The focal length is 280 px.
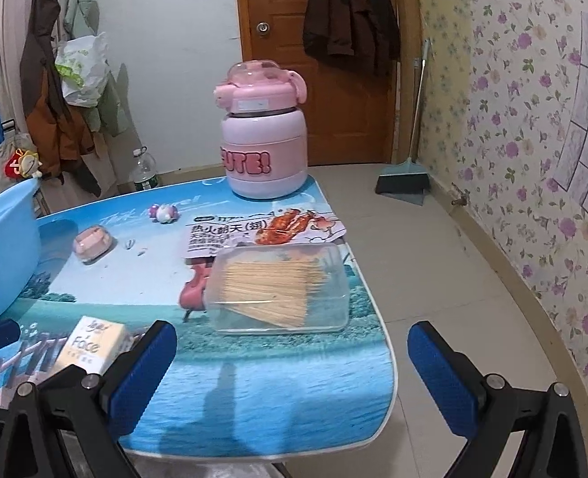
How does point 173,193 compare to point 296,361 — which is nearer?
point 296,361

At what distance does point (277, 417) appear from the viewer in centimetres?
12.7

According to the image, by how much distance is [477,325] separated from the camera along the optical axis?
739mm

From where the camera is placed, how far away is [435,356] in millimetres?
82

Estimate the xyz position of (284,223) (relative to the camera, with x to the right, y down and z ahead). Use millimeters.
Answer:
(-9, -15, 265)

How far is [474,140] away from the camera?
0.956 meters

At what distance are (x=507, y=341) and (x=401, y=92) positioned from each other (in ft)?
4.580

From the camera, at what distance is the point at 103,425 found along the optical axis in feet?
0.144

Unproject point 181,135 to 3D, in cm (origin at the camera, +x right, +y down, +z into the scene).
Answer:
(-68.7, -63.4, 150.5)

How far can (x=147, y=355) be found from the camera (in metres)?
0.081

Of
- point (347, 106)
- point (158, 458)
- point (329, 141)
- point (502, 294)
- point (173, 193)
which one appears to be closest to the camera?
point (158, 458)

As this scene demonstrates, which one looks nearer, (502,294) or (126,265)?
(126,265)

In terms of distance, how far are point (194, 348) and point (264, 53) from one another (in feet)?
5.072

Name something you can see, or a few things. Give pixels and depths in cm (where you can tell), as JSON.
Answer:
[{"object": "clear toothpick box", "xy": [278, 288]}, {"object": "door", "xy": [359, 68], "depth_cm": 127.0}, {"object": "pink jug", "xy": [264, 144], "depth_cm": 27.5}]

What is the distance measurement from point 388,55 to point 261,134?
136.7 cm

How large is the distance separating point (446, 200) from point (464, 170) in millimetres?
203

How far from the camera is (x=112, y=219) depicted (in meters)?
0.315

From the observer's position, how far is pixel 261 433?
4.67 inches
